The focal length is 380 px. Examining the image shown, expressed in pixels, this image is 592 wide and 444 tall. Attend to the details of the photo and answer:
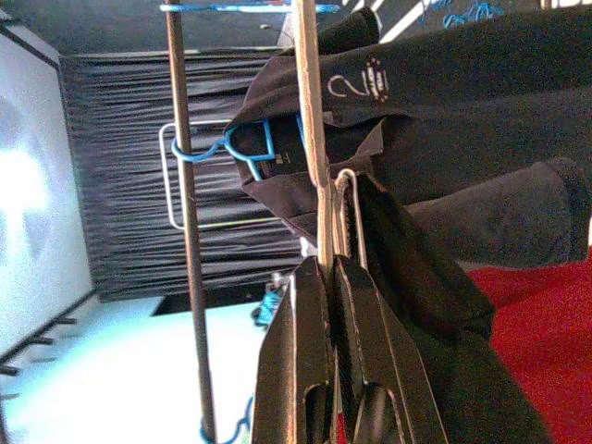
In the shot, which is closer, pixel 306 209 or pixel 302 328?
pixel 302 328

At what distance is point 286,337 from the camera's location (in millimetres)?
74

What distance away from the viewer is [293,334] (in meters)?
0.073

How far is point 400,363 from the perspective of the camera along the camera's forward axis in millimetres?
69

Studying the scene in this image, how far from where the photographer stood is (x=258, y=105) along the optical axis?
489 mm

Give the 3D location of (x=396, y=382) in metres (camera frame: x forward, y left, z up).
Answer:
(0.066, -0.018, -0.029)

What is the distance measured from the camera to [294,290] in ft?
0.274

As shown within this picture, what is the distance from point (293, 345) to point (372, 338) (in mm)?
16

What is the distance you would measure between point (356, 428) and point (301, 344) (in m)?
0.018

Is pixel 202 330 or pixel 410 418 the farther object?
pixel 202 330

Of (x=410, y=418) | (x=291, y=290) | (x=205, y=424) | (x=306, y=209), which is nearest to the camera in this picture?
(x=410, y=418)

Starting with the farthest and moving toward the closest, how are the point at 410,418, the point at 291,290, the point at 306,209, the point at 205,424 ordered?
the point at 205,424 > the point at 306,209 > the point at 291,290 > the point at 410,418

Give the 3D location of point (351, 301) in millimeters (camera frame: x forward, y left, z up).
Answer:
(81, -12, -18)

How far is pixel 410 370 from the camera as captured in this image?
68 millimetres

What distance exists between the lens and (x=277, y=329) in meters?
0.076

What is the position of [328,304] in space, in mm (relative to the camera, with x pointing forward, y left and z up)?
(92, -8, -22)

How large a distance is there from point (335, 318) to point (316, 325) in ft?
0.048

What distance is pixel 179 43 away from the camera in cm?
53.3

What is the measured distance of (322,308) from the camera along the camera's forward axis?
0.260ft

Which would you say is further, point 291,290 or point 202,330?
point 202,330
